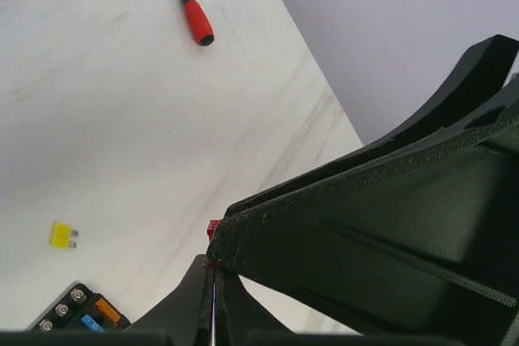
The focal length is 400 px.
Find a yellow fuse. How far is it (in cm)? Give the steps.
Position in the image: (62, 235)
Edge pixels: (50, 234), (76, 238)
Size in the image = √((76 − 50)² + (238 − 234)²) = 26 px
Real size ≈ 2.0 cm
Depth = focal length × real size / size in the image = 400 × 2.0 / 26 = 30.8 cm
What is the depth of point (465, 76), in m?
0.141
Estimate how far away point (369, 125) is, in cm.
68.5
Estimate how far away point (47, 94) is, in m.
0.346
